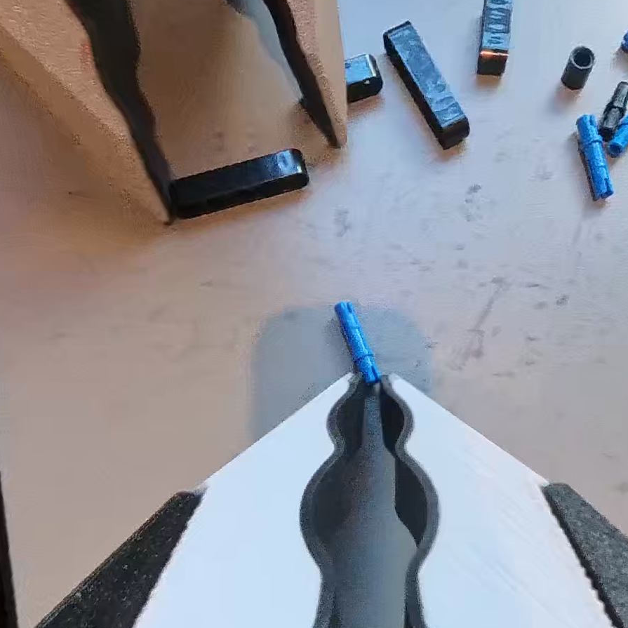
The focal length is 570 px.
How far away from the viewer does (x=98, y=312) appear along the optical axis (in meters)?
0.17

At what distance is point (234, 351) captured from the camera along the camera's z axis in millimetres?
163

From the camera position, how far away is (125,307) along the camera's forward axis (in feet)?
0.56

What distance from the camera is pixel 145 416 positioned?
0.16 metres

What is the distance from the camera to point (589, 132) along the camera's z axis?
0.547 ft
